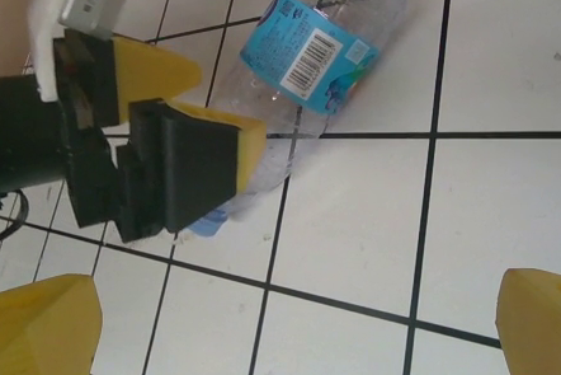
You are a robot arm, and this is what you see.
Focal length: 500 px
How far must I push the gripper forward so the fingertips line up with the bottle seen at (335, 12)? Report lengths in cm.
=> About 20.8 centimetres.
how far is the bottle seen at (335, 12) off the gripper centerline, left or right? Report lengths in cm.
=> 2.5 centimetres right.
